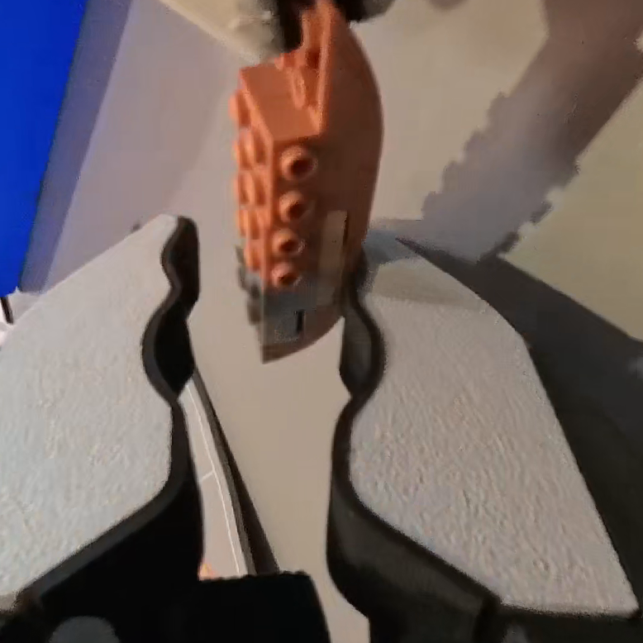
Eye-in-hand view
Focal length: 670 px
Verify: the surface at x=87, y=546 has smaller depth from the camera than the surface at x=369, y=380.
Options: No | Yes
Answer: Yes
Verify: the surface at x=556, y=26 has smaller depth from the camera than the surface at x=589, y=530.
Options: Yes | No
Answer: No
Verify: the surface at x=609, y=426 has smaller depth from the camera than the surface at x=538, y=267.
Options: No | Yes
Answer: Yes
Distance from the surface at x=87, y=546 to the surface at x=369, y=380?
Options: 4.1 cm | 2.0 cm | 8.5 cm
Answer: 4.1 cm
does the surface at x=135, y=320 sit further than 5 cm away from the lens
Options: No | Yes
Answer: Yes
